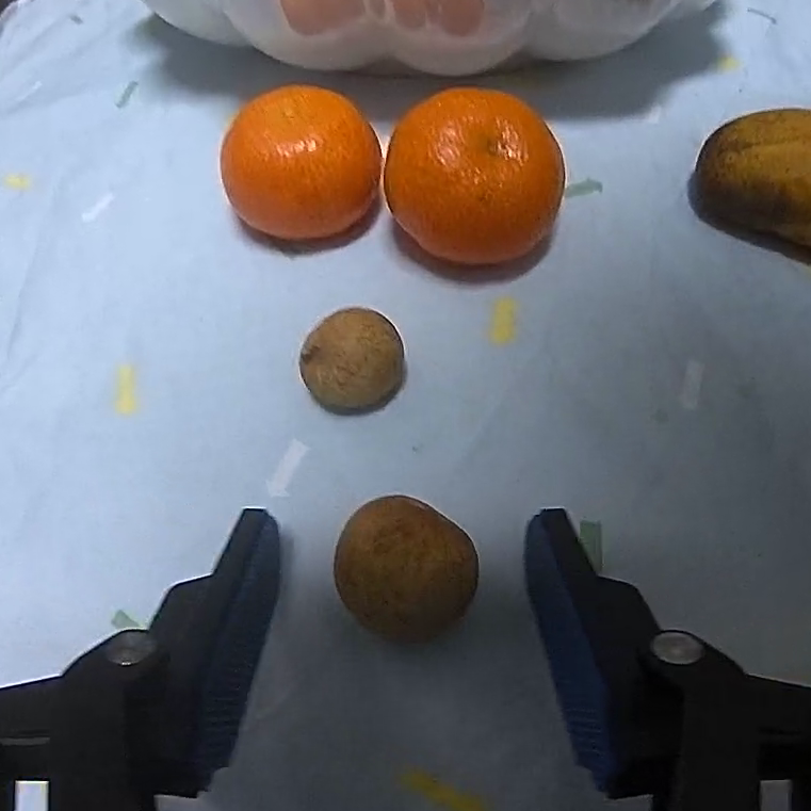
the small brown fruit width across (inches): 1.0
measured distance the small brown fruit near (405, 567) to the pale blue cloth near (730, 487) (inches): 3.0
